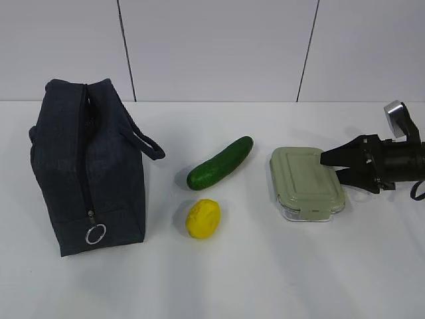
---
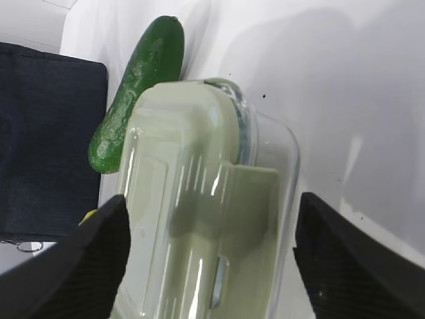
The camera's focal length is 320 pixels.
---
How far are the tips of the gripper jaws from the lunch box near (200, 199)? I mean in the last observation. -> 0.007 m.
